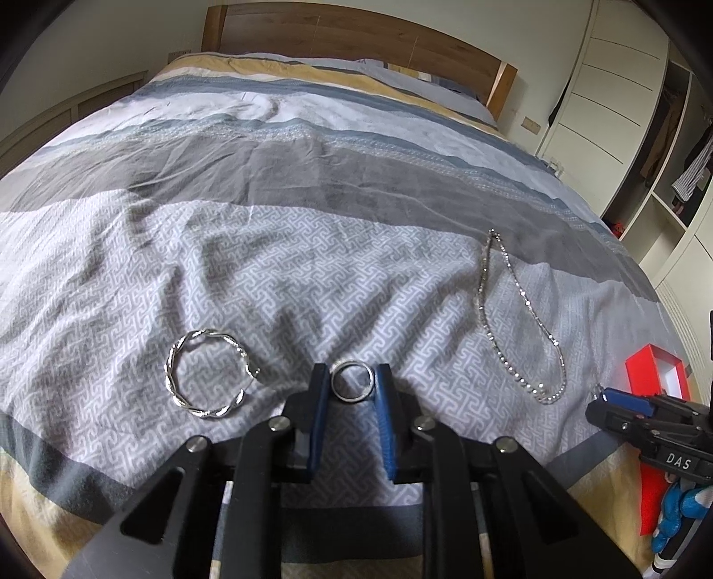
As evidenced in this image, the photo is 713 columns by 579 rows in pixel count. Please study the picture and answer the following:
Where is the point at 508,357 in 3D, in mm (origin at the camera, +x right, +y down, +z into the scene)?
(95, 35, 145)

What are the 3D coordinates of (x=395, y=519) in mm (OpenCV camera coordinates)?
(16, 83, 78)

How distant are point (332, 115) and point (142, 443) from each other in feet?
1.722

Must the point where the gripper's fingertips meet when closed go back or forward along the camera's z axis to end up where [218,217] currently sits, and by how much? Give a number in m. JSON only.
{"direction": "forward", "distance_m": 0.028}

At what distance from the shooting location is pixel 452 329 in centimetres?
14.5

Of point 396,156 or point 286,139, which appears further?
point 396,156

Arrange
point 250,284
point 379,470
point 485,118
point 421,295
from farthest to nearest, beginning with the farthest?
point 485,118 > point 421,295 > point 250,284 > point 379,470

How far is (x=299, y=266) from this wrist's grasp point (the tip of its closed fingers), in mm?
63

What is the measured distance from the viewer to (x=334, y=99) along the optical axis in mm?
560

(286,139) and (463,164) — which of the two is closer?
(286,139)

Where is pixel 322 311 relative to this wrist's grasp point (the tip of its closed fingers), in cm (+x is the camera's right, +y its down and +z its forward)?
(-1.4, -2.9, 0.1)

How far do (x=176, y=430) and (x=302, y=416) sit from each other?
5.2 cm

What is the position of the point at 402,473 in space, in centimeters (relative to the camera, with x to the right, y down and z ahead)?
(1.4, 4.7, 6.3)

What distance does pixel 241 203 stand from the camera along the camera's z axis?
0.572ft

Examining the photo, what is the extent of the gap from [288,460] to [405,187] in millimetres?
252

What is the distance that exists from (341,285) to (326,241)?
1.45 inches

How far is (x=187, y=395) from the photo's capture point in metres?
0.089

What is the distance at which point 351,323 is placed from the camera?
0.432ft

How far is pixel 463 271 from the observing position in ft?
0.591

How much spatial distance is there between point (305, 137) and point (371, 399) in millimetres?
306

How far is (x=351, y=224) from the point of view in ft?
0.604

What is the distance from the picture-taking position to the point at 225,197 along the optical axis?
0.578 ft

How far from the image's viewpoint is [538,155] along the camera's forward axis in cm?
149.6

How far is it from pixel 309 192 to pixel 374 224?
0.059 m

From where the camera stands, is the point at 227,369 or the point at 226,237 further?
the point at 226,237

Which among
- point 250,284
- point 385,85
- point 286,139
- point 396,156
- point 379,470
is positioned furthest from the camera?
point 385,85

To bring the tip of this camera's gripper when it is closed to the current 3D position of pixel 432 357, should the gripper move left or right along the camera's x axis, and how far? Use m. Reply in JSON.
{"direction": "right", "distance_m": 0.040}
